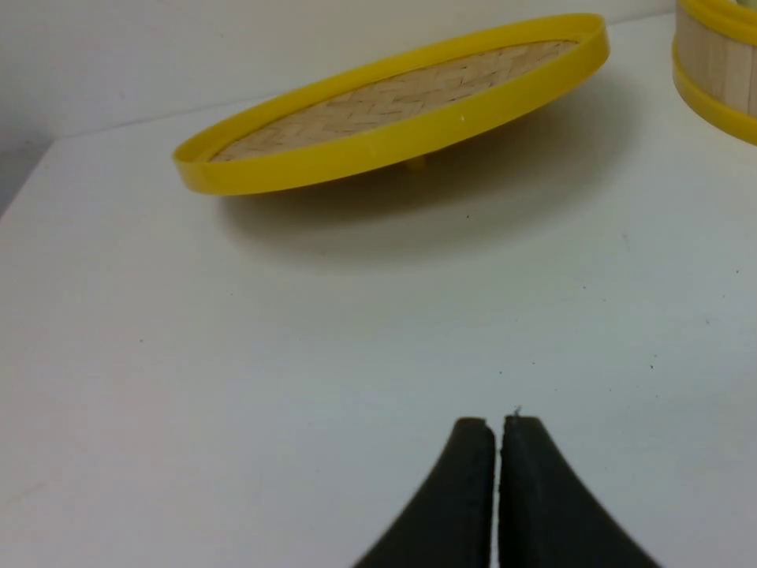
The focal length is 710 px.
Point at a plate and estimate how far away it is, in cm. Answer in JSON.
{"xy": [284, 158], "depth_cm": 31.0}
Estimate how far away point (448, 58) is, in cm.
51.3
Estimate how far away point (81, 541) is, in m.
0.275
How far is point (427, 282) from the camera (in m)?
0.362
